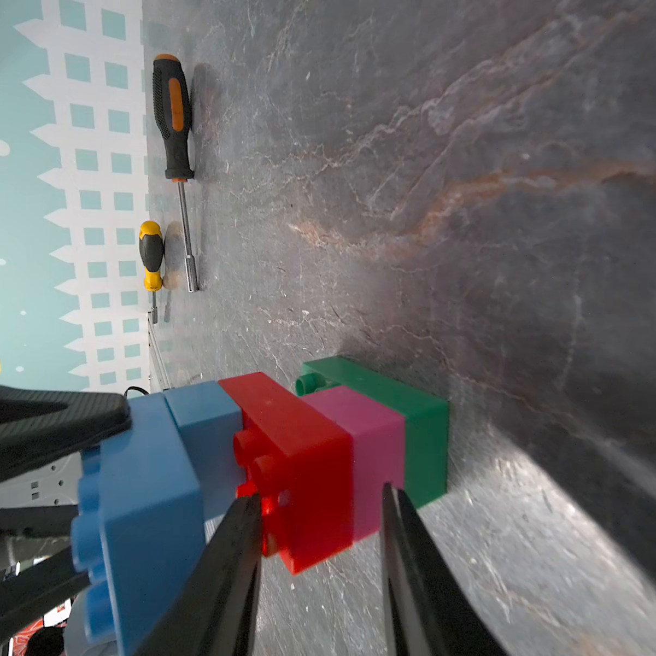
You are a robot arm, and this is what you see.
In this camera frame, the fingers aim at the red brick at column 299, row 443 once they move up.
The fingertips would draw level with the red brick at column 299, row 443 after a forward move of 1.1 centimetres.
To be in line with the red brick at column 299, row 443, the fingertips should slide 0.9 centimetres left.
